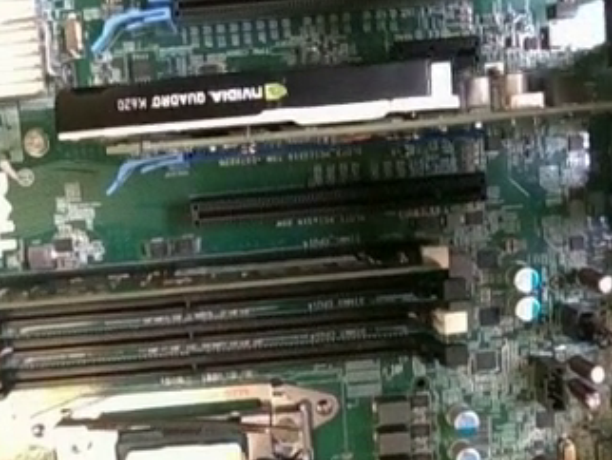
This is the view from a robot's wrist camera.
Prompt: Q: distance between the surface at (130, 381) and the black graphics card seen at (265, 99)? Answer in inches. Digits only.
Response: 4.7

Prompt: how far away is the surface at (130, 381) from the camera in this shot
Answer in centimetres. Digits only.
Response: 23.9

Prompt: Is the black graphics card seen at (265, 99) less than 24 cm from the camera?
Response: yes

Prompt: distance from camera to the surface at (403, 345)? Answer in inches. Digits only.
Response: 9.5

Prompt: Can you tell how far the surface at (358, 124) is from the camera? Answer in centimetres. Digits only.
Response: 16.6

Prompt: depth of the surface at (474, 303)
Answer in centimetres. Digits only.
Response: 24.7

